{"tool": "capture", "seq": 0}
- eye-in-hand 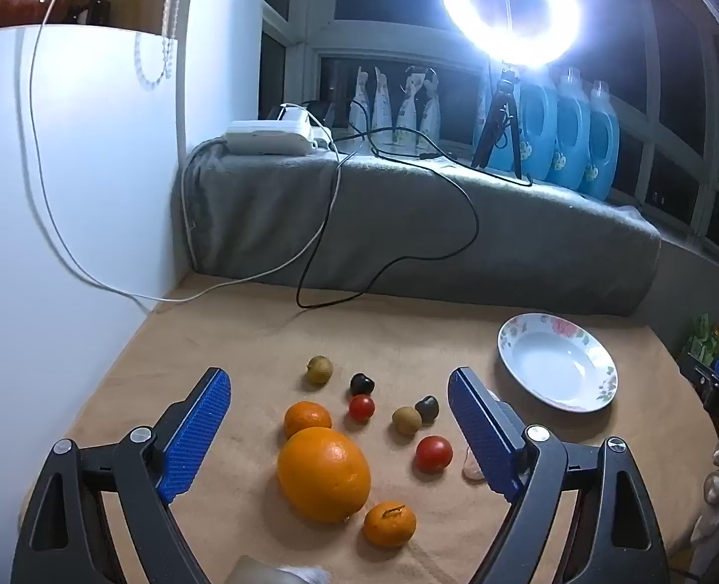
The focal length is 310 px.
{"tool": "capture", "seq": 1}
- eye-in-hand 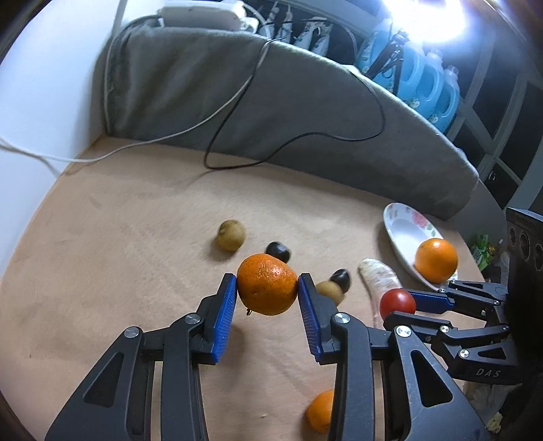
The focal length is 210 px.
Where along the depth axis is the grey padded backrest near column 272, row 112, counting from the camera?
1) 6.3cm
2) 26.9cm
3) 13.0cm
2
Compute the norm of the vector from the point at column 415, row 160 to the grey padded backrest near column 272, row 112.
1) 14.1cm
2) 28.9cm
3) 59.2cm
2
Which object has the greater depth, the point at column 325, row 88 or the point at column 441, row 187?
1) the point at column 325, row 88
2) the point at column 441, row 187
2
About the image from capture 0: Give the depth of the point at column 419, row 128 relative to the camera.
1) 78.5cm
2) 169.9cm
1
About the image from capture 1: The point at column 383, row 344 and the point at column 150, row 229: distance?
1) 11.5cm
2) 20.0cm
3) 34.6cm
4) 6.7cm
2
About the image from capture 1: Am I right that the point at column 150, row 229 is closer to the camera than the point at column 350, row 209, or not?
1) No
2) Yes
2
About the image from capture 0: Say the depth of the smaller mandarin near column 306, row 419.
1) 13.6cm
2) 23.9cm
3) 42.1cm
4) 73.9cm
2
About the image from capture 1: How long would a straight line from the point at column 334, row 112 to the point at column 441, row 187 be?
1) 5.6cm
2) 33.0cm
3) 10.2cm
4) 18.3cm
2
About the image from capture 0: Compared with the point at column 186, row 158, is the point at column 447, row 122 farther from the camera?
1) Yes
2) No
1
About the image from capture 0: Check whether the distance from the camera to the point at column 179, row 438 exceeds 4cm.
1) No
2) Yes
2
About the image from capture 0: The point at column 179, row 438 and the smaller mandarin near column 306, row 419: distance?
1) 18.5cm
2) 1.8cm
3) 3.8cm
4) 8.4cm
1
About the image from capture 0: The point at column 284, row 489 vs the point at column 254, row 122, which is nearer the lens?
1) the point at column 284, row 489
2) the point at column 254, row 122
1
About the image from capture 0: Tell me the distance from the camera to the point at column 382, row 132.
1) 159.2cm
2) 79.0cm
2
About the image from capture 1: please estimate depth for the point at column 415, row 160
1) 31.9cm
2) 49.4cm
1
